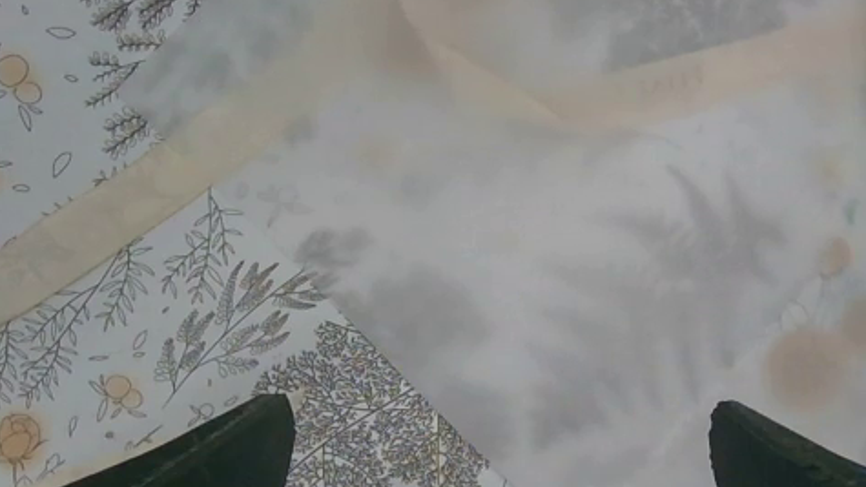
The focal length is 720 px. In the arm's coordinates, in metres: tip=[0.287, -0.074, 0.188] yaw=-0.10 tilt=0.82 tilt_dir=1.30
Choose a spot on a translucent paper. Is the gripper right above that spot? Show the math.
Translucent paper: at (582, 185)
Going straight down, the gripper lands at: (432, 340)
Gap right in the picture: about 0.066 m
Gap up in the picture: about 0.069 m
Picture right, in the arm's axes = (cos(yaw), sin(yaw)) = (cos(-0.10), sin(-0.10)) = (0.995, -0.100)
Picture up, in the arm's axes = (-sin(yaw), cos(yaw)) = (0.100, 0.995)
Move = gap right * picture right + gap up * picture up = 0.066 * (0.995, -0.100) + 0.069 * (0.100, 0.995) = (0.073, 0.062) m
New position = tip + move = (0.287, -0.074) + (0.073, 0.062) = (0.360, -0.012) m
Length of the move = sqrt(0.073^2 + 0.062^2) = 0.096 m
Lined up (within 0.02 m)? 0.096 >= 0.02, so no
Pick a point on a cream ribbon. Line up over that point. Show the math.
Cream ribbon: at (347, 42)
Going straight down, the gripper lands at: (432, 340)
Gap right in the picture: about -0.037 m
Gap up in the picture: about 0.125 m
Picture right, in the arm's axes = (cos(yaw), sin(yaw)) = (cos(-0.10), sin(-0.10)) = (0.995, -0.100)
Picture up, in the arm's axes = (-sin(yaw), cos(yaw)) = (0.100, 0.995)
Move = gap right * picture right + gap up * picture up = -0.037 * (0.995, -0.100) + 0.125 * (0.100, 0.995) = (-0.024, 0.128) m
New position = tip + move = (0.287, -0.074) + (-0.024, 0.128) = (0.263, 0.054) m
Length of the move = sqrt((-0.024)^2 + 0.128^2) = 0.130 m
Lined up already (within 0.02 m)? 0.130 >= 0.02, so no
